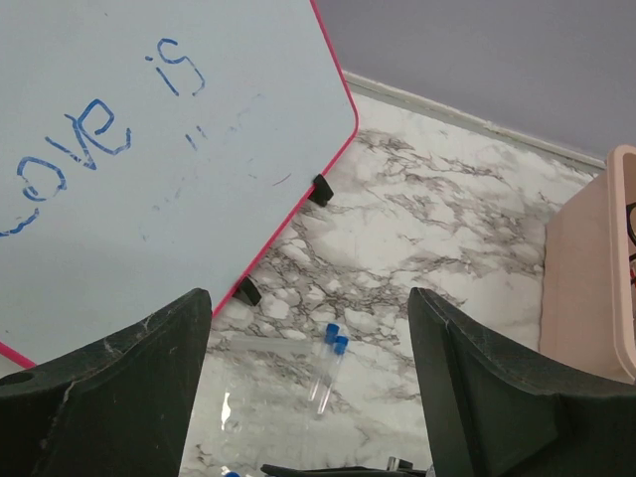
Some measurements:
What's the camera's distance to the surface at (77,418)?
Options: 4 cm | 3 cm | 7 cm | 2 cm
7 cm
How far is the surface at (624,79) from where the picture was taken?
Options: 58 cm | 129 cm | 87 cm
58 cm
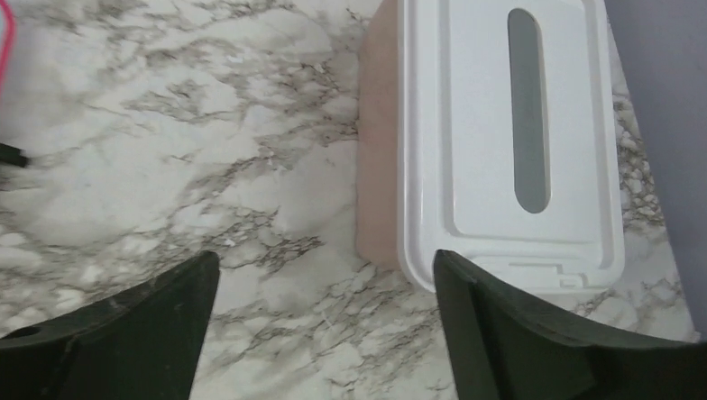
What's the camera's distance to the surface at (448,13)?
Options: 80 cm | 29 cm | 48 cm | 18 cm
29 cm
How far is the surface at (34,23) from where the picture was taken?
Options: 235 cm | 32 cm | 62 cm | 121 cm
32 cm
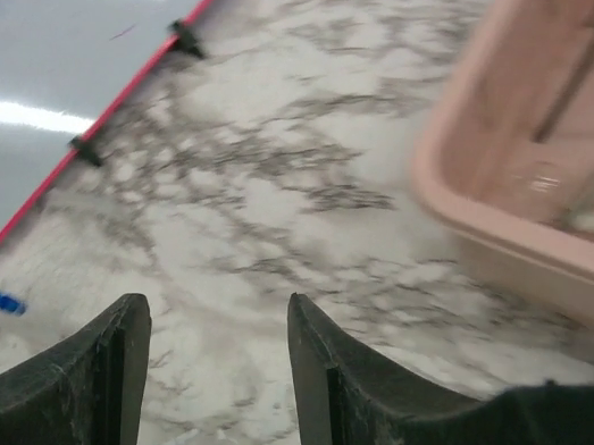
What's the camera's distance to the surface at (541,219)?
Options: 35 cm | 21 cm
35 cm
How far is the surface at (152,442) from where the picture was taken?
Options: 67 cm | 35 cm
35 cm
